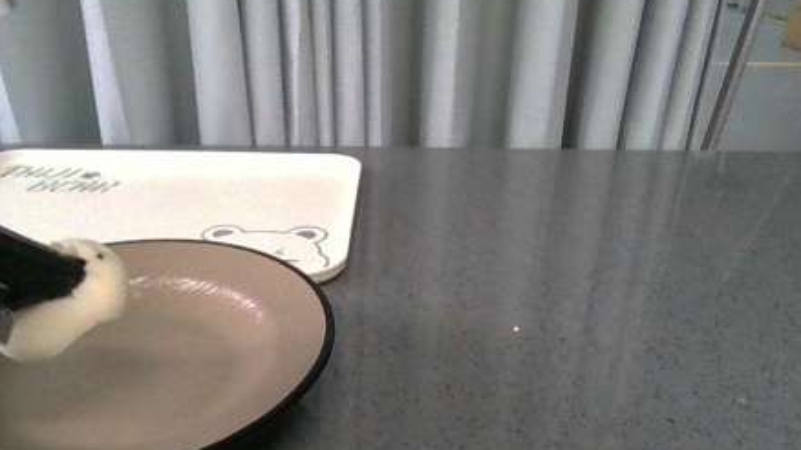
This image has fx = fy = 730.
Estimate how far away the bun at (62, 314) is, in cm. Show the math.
Physical span ≈ 6.3 cm
Endpoints: (33, 361), (106, 245)
Span in pixels = √((106 - 33)² + (361 - 245)²) = 137 px
Depth = focal length × physical span / span in pixels = 730 × 6.3 / 137 = 33.6 cm
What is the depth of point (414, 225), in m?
0.61
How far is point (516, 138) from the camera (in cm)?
80.4
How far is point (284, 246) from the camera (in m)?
0.57
